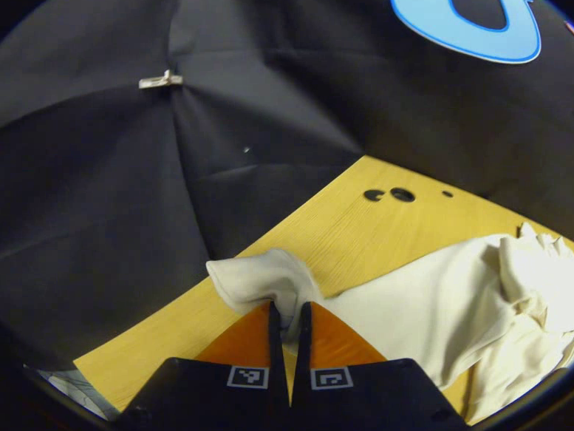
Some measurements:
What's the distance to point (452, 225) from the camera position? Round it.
14 inches
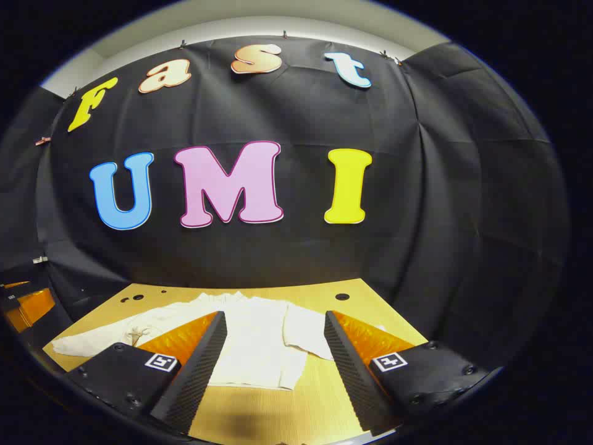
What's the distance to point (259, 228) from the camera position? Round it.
27 inches
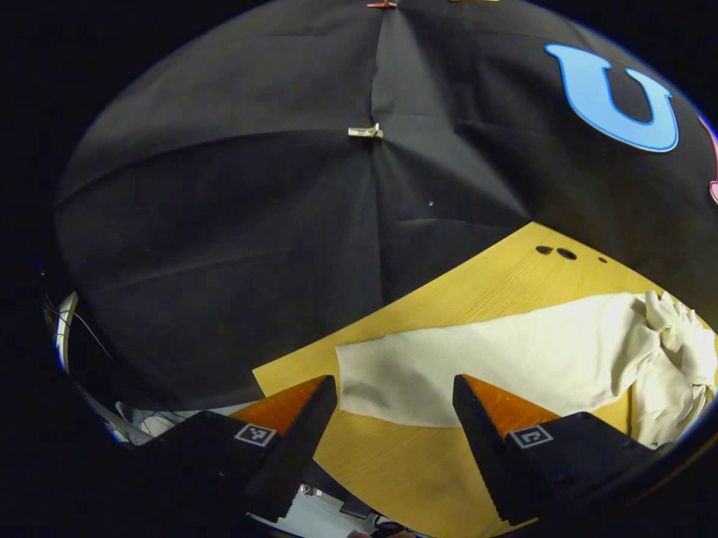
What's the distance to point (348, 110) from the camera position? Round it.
19 inches
